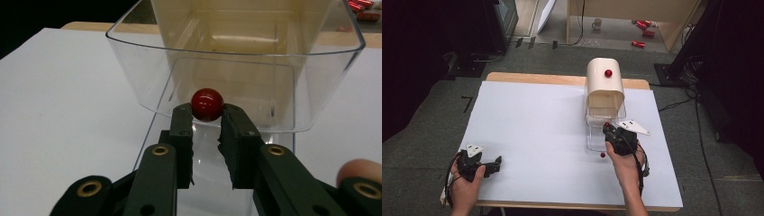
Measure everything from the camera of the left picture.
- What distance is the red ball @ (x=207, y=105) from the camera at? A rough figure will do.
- 0.10 m
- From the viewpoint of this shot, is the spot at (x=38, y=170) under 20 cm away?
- no
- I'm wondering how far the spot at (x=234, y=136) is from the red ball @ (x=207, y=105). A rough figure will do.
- 0.03 m
